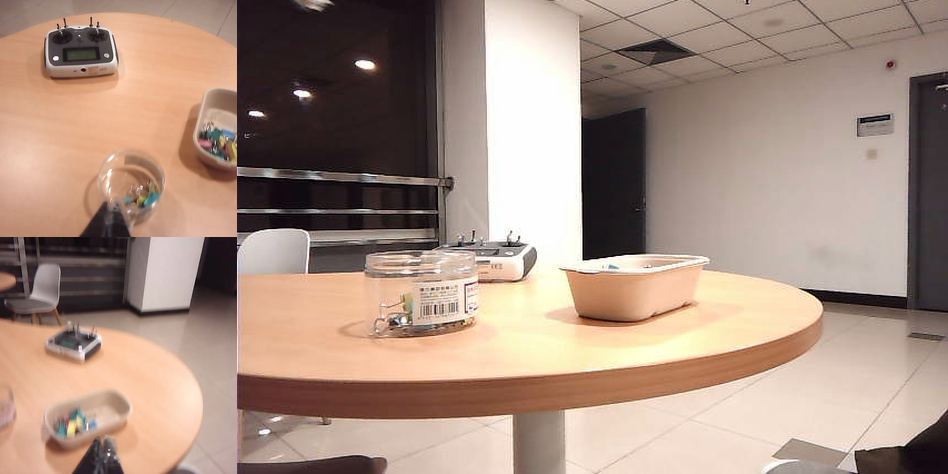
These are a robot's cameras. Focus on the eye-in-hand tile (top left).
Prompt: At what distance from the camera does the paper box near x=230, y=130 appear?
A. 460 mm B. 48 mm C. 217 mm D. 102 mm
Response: A. 460 mm

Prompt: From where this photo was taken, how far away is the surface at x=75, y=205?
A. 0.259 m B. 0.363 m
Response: B. 0.363 m

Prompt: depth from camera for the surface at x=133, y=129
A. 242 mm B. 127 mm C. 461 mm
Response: C. 461 mm

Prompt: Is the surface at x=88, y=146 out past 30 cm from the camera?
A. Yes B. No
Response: A. Yes

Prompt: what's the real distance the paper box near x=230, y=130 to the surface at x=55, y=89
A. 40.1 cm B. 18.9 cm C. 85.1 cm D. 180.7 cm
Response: A. 40.1 cm

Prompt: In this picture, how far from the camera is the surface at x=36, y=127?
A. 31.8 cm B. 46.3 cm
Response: B. 46.3 cm

